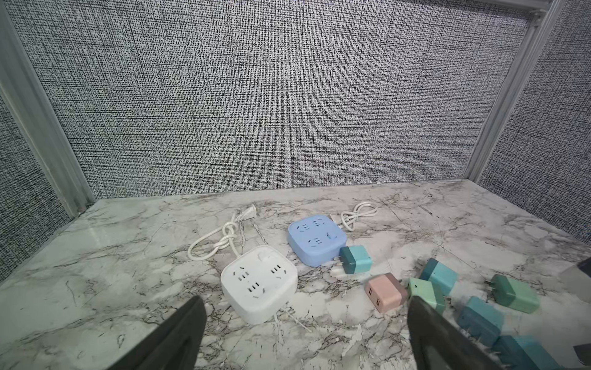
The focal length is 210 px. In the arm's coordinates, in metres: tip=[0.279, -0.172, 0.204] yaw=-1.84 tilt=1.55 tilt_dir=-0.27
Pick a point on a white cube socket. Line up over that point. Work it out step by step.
White cube socket: pixel (259, 281)
Going straight down, the gripper lands: below the picture
Gap right in the picture ≈ -0.052 m
Gap up in the picture ≈ 0.152 m
Picture right, in the arm's axes = (cos(yaw), sin(yaw)) = (cos(-1.84), sin(-1.84)) = (-0.266, -0.964)
Picture up, in the arm's axes = (-sin(yaw), cos(yaw)) = (0.964, -0.266)
Move = gap right × picture right + gap up × picture up = -0.052 × (-0.266, -0.964) + 0.152 × (0.964, -0.266) = (0.160, 0.010) m
Target = tip + move = (0.279, -0.172) + (0.160, 0.010) = (0.439, -0.162) m
Distance to move = √(0.160² + 0.010²) = 0.160 m
Lined up before moving (within 0.02 m)? 0.160 ≥ 0.02, so no
